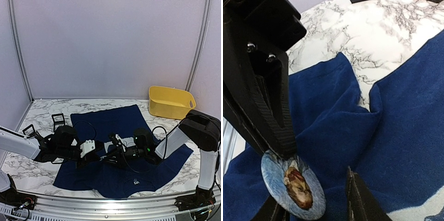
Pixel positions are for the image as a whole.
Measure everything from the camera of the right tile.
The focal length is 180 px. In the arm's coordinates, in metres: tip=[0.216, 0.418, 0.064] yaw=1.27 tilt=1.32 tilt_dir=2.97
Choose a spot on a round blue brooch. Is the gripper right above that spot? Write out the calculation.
Round blue brooch: pixel (293, 188)
Where the gripper would land: (314, 185)
Gap right in the picture ≈ 0.000 m
Gap up in the picture ≈ -0.007 m
Picture right, in the arm's axes = (cos(yaw), sin(yaw)) = (cos(1.27), sin(1.27)) = (0.296, 0.955)
Picture up, in the arm's axes = (-sin(yaw), cos(yaw)) = (-0.955, 0.296)
Move = gap right × picture right + gap up × picture up = 0.000 × (0.296, 0.955) + (-0.007) × (-0.955, 0.296) = (0.007, -0.002) m
New position = tip + move = (0.216, 0.418) + (0.007, -0.002) = (0.223, 0.416) m
Distance to move = √(0.007² + (-0.002)²) = 0.007 m
Lined up (within 0.02 m)? 0.007 < 0.02, so yes
